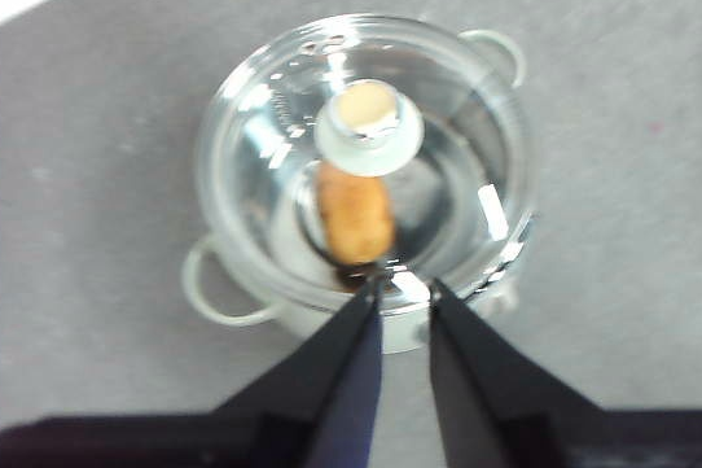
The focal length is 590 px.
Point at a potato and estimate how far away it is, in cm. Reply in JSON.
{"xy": [355, 215], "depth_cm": 44.0}
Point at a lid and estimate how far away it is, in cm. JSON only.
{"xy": [369, 147], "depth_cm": 37.2}
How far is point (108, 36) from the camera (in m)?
0.646
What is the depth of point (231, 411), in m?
0.078
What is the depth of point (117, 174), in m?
0.572
